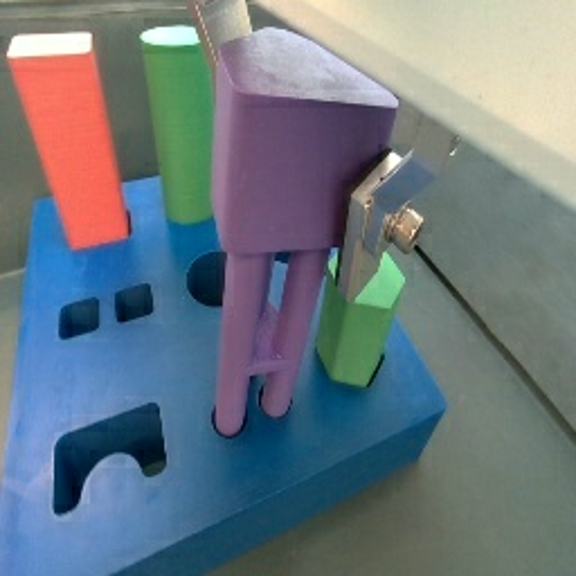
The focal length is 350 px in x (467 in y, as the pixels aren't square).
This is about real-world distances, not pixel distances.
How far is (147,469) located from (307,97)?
19.2 cm

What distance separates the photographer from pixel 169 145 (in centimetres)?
24.3

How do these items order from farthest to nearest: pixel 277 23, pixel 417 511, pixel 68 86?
pixel 277 23
pixel 417 511
pixel 68 86

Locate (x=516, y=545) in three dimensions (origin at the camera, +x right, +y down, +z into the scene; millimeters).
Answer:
(145, 120, 215)

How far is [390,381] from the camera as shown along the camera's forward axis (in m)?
0.21

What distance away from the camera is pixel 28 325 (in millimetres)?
213

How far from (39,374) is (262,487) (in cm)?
13.3

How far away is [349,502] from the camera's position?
8.69 inches

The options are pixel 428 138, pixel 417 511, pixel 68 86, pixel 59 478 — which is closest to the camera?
pixel 428 138

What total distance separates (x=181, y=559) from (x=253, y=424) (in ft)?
0.19

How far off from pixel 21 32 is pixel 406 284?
0.35 m

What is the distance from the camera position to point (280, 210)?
0.395 feet

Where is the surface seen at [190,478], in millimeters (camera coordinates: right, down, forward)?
(-45, 70, 171)

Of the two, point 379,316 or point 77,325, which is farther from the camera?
point 77,325

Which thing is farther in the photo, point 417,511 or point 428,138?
point 417,511

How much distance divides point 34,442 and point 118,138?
0.22 meters

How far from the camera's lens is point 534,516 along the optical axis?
22.6cm

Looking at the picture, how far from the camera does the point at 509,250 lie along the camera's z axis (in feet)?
1.02

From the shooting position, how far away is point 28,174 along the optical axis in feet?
0.97

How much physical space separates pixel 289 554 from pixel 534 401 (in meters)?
0.21

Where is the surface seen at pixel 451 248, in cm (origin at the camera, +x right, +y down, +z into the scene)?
(16.8, -2.9, 34.5)

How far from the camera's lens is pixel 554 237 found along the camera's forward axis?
0.950 ft

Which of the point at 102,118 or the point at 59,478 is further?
the point at 102,118
